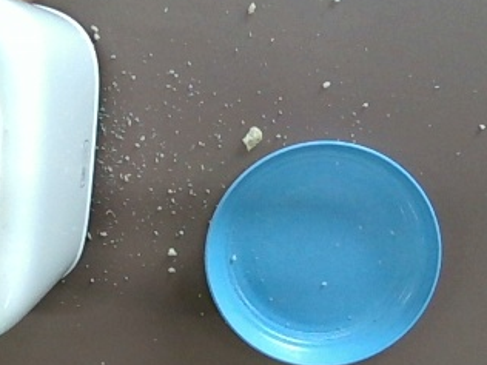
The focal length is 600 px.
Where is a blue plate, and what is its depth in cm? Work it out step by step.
Pixel: (322, 244)
Edge pixels: (205, 254), (439, 254)
Span in pixels = 439 - 205 = 234 px
Real span ≈ 19.6 cm
Depth = focal length * real span / span in pixels = 600 * 19.6 / 234 = 50.3 cm
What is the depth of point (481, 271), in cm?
52.4
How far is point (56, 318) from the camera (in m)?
0.539
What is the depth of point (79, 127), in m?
0.442
